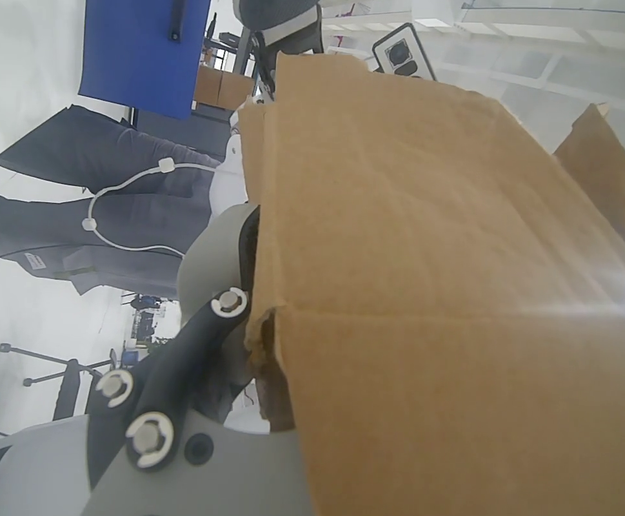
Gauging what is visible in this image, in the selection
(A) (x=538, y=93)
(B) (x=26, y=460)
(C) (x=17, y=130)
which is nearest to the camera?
(C) (x=17, y=130)

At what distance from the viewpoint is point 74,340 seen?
266.4cm

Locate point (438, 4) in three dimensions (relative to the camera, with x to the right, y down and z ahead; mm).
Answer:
(2075, -4075, 4842)

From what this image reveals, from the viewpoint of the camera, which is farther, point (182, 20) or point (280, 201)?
point (182, 20)

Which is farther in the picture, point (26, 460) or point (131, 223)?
point (131, 223)

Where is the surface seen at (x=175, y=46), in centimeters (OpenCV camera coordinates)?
(-24.2, -37.8, 49.3)

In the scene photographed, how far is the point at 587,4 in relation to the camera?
4000mm

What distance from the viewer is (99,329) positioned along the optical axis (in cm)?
337.0

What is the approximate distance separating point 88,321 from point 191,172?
3.151m

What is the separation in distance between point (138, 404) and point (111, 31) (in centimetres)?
60.6

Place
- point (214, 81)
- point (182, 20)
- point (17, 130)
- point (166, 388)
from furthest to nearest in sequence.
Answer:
point (214, 81), point (182, 20), point (17, 130), point (166, 388)

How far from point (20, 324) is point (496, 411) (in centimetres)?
251.9

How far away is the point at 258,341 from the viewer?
7.0cm

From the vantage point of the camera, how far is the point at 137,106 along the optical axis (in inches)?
20.32

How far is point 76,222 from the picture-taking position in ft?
2.137

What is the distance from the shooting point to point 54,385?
214.7cm

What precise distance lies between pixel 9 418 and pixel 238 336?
2.549 m

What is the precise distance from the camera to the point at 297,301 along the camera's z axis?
0.219 feet

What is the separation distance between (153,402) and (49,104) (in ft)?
1.488

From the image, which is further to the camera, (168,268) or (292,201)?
(168,268)

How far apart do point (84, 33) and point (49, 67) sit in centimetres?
15.7

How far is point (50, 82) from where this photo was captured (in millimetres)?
318

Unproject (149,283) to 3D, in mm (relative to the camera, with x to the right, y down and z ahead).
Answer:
(-430, 71, 772)
